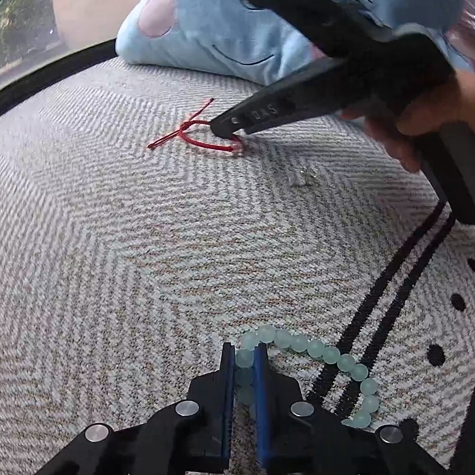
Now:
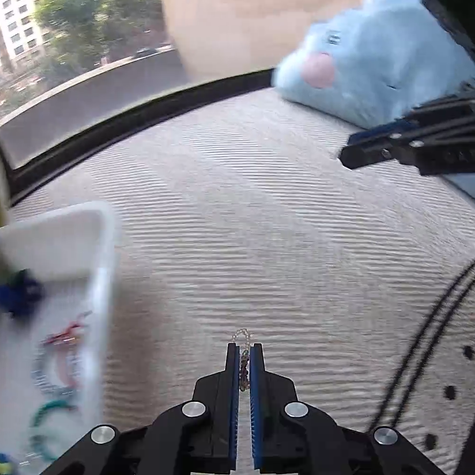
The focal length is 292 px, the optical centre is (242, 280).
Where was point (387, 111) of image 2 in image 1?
[248, 42]
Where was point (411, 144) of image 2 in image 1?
moved
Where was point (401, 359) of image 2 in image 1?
out of view
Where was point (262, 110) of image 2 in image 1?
[93, 83]
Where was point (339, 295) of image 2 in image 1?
[123, 373]
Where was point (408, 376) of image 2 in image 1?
out of view
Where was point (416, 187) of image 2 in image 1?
[296, 135]
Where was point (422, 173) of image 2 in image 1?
moved
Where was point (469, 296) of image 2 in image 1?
[408, 315]
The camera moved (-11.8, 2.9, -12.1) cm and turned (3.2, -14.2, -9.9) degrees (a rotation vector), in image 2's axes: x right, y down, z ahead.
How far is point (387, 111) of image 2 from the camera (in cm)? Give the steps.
Same point in image 1: (248, 42)
Lens distortion: too large to triangulate
Depth ≈ 35.2 cm
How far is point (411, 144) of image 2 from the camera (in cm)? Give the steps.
Same point in image 1: it moved, so can't triangulate
Depth ≈ 12.1 cm
